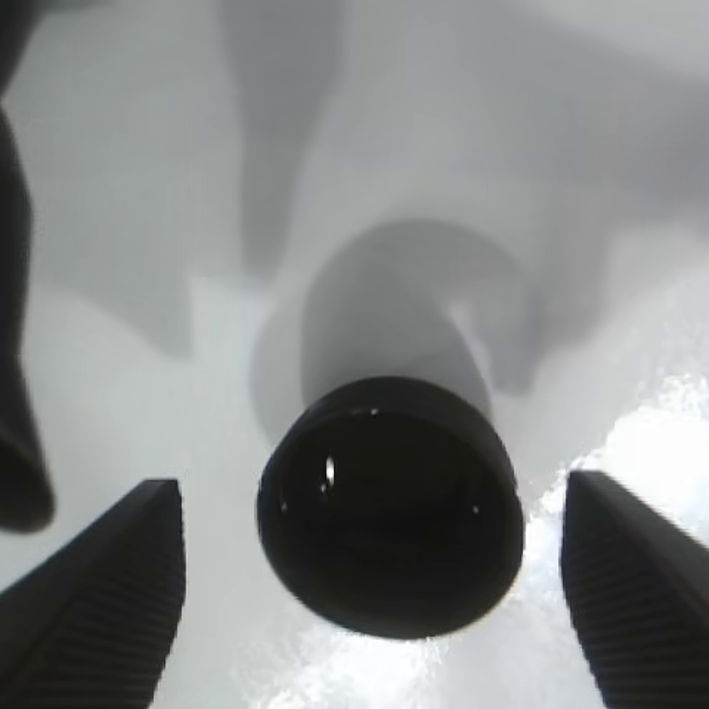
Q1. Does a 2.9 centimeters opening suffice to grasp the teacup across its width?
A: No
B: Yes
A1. A: No

